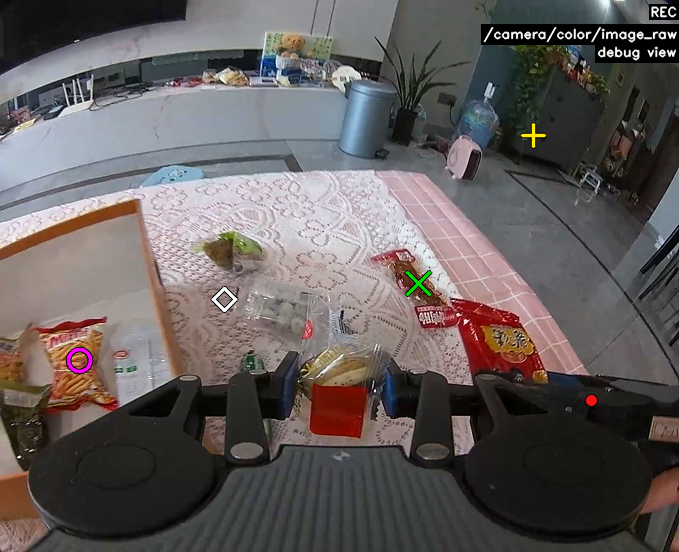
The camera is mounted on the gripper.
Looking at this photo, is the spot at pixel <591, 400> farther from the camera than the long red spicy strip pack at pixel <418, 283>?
no
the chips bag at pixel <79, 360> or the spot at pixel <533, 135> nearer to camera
the chips bag at pixel <79, 360>
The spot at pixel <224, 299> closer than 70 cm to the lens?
yes
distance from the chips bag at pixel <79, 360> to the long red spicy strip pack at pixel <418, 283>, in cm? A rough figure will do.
37 cm
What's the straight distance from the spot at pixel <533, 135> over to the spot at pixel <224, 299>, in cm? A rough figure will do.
276 cm
